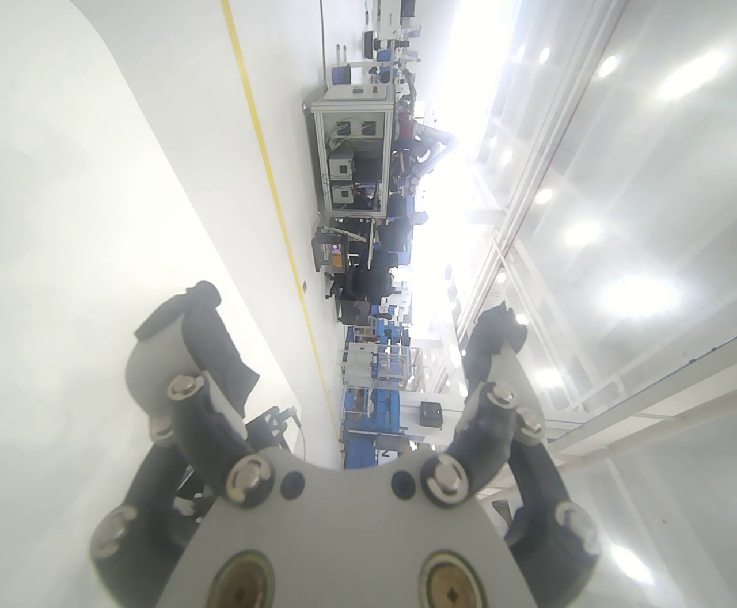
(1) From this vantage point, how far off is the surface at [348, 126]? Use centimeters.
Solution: 265.2 centimeters.
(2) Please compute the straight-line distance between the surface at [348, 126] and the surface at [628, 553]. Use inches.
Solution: 250.3 inches
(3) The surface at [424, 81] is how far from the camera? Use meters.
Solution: 5.947 meters, roughly.
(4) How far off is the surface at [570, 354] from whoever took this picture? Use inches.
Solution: Looks like 171.9 inches.
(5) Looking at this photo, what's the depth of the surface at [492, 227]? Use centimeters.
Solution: It's about 612.2 centimeters away.
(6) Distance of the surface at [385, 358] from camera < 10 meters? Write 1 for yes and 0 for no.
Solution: 1
